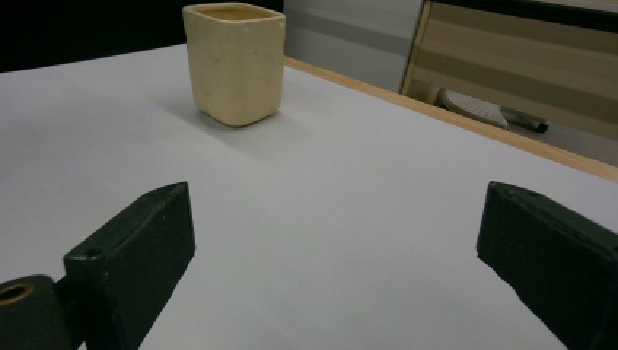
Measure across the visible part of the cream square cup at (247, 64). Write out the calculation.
True size ≈ 9.7 cm
Opposite edges: (190, 64), (283, 64)
Size in pixels = 283 - 190 = 93 px
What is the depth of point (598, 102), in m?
1.109
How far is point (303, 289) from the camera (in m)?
0.194
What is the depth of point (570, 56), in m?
1.099
